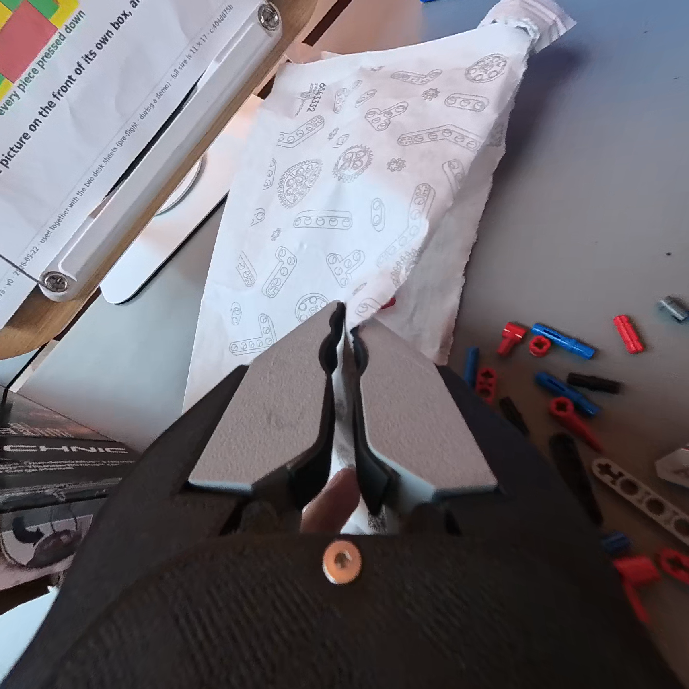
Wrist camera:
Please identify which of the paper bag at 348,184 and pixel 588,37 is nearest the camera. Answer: The paper bag at 348,184
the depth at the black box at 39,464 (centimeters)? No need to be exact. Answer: Approximately 15 cm
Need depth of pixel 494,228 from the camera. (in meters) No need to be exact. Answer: Approximately 0.17 m
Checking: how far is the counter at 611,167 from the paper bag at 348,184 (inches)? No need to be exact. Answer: Approximately 5 in
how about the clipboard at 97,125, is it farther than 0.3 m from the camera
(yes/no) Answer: No
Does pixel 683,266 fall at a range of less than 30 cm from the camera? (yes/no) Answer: Yes
